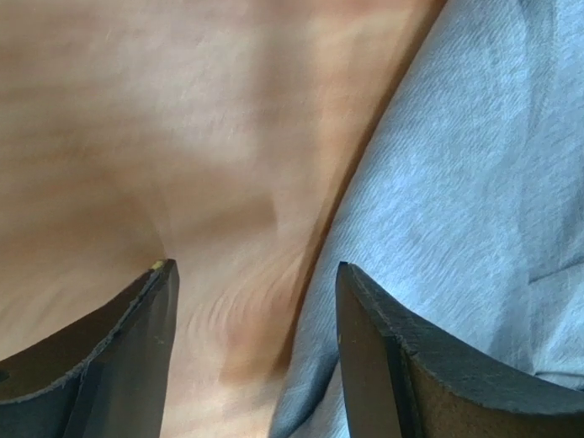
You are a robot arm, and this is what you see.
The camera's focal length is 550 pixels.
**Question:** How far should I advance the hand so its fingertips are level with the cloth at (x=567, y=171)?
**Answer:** 7.0 cm

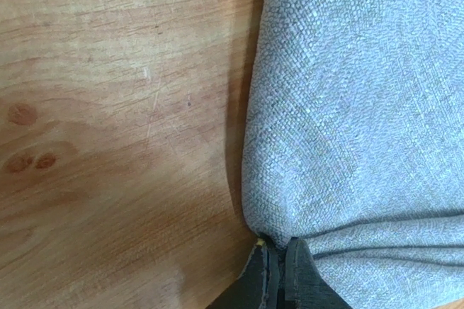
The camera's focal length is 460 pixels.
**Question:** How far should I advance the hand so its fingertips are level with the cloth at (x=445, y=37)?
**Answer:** 6.6 cm

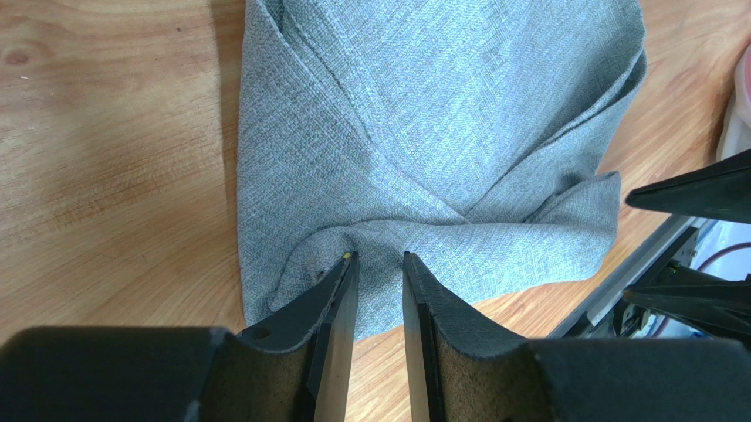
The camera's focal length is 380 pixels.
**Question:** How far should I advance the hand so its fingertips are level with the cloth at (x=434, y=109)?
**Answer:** 6.1 cm

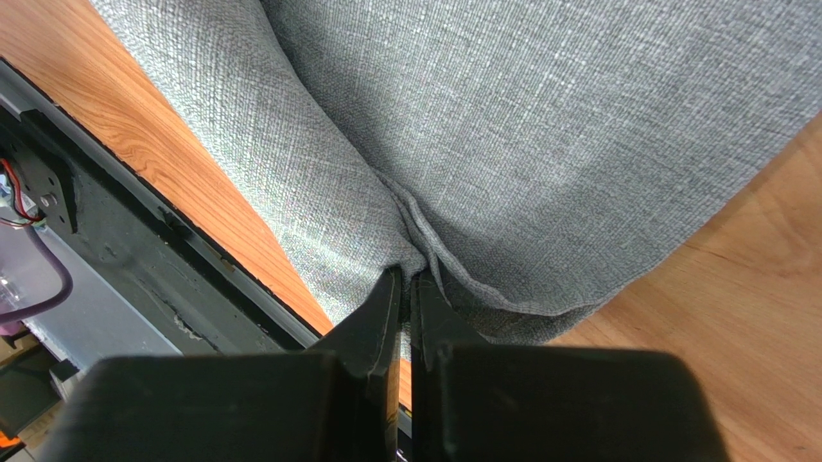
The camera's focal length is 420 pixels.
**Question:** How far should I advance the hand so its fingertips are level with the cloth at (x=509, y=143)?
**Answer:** 0.8 cm

